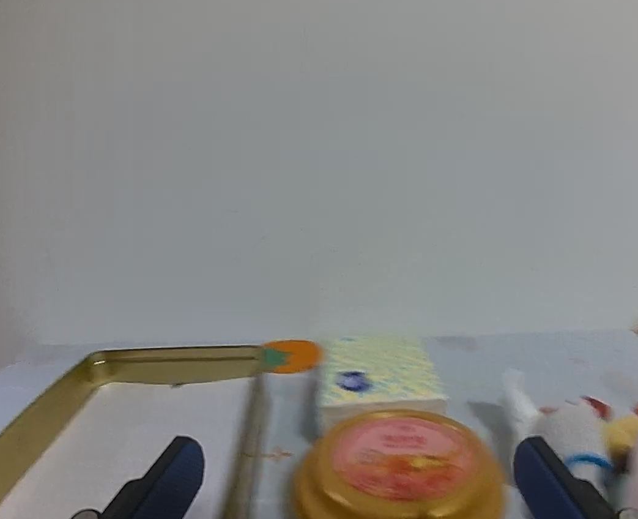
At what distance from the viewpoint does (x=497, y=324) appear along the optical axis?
0.497 m

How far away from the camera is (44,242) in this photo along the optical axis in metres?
0.513

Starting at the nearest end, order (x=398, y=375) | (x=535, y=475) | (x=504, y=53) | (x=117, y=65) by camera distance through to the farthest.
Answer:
1. (x=535, y=475)
2. (x=398, y=375)
3. (x=504, y=53)
4. (x=117, y=65)

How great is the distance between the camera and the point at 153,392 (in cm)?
34.1

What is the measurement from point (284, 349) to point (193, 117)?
33.8 cm

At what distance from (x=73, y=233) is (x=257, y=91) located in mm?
352

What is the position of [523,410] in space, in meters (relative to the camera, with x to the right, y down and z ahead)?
(0.161, 0.114, 0.245)

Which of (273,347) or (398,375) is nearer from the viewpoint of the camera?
(398,375)

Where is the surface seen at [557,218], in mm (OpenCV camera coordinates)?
(338, -75, 462)

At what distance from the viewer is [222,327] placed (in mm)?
520

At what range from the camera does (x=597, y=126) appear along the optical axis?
42.8cm

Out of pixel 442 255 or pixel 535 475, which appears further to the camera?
pixel 442 255

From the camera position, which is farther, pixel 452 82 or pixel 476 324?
pixel 476 324

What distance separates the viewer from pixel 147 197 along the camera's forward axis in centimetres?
49.3

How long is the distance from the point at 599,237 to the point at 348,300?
404mm

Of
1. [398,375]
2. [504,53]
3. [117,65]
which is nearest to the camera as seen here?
[398,375]

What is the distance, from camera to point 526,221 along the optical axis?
1.532ft

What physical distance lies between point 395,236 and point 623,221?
15.02 inches

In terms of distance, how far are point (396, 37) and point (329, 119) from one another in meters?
0.149

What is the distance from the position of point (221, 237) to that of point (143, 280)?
14.2 cm

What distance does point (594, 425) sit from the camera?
188mm

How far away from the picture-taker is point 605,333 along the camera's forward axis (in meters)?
0.467

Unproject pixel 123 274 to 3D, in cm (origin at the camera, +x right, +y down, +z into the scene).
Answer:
(-29.6, 1.0, 51.5)
